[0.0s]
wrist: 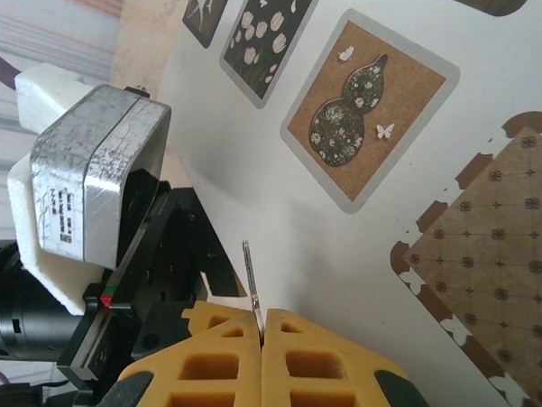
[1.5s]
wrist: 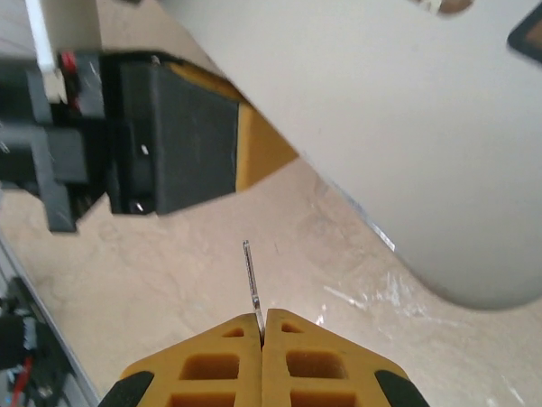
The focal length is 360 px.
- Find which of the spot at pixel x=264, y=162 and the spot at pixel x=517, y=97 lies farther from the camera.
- The farther one is the spot at pixel x=264, y=162.
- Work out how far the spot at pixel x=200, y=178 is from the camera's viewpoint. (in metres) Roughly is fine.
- I'd say 0.14 meters.
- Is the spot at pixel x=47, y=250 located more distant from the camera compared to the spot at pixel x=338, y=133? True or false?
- True
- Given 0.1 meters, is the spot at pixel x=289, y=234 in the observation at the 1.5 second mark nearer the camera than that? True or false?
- False
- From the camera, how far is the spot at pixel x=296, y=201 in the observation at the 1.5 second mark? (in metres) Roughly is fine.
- About 0.22 meters from the camera.
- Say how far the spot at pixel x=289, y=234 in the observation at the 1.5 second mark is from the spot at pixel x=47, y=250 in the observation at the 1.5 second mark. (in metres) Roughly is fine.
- Roughly 0.37 meters in a straight line.
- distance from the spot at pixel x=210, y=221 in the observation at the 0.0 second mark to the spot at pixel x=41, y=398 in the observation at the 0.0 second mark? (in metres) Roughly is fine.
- Close to 0.38 meters.
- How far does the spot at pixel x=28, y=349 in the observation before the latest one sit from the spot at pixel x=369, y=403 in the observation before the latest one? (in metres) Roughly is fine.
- Around 0.15 meters, point to point.
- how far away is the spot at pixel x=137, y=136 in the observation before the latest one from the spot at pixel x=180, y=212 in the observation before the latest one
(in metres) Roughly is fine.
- It comes to 0.07 meters.
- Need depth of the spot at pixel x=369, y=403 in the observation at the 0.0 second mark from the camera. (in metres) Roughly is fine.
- The camera is 0.06 meters from the spot at pixel x=369, y=403 in the observation at the 0.0 second mark.
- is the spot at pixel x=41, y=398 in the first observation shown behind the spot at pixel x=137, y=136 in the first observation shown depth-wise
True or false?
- True
